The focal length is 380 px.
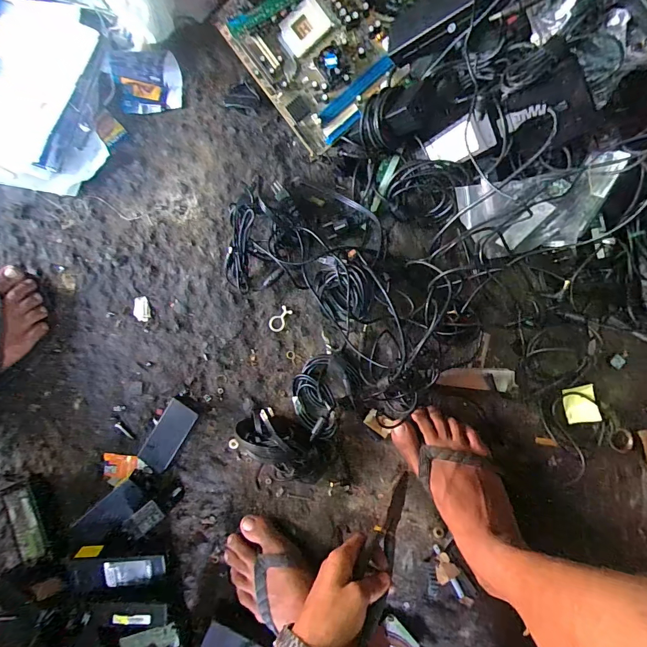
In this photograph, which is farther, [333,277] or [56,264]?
[56,264]

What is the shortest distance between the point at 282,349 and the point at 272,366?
0.097ft

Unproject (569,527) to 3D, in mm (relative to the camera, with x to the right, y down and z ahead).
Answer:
(319, 266, 498)

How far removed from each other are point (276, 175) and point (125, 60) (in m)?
0.269

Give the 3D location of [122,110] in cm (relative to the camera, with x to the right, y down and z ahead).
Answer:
(-31.6, -33.6, 60.3)

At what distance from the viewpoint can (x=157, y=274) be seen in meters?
0.580

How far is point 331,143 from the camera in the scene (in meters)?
0.572

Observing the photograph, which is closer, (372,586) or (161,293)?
(372,586)

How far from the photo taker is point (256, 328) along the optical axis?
1.871 ft

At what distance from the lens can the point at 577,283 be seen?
0.505 m

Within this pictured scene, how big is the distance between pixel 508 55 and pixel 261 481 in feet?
2.033

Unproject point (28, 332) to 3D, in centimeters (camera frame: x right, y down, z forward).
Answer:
(-41.5, 1.3, 53.8)

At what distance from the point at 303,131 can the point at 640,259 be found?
0.491 m

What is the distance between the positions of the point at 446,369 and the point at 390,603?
0.321m

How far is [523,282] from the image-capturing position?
515mm

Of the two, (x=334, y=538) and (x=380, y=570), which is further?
(x=334, y=538)

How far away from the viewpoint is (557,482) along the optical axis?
0.506 metres

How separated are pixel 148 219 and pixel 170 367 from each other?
233 millimetres

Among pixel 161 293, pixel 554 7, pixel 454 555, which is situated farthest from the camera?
pixel 161 293

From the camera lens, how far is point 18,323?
1.675ft

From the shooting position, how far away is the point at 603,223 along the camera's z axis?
1.639 ft

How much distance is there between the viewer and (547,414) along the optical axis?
1.690 ft

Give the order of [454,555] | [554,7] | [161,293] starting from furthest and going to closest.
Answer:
[161,293] > [454,555] > [554,7]
